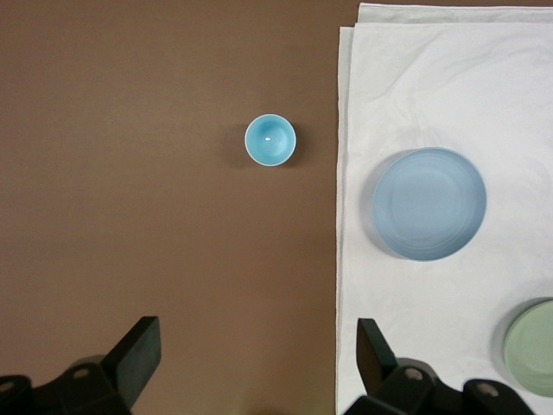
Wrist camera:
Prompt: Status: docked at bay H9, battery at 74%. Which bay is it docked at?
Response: It is docked at bay H9.

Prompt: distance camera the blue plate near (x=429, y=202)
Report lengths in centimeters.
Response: 58.8

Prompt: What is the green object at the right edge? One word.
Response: Plate

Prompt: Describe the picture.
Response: A small blue cup sits on a brown surface beside a white cloth holding a blue plate and a green plate, with black gripper fingers at the bottom.

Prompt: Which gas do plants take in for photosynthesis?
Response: Carbon dioxide

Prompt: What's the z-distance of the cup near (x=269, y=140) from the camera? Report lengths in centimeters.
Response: 57.7

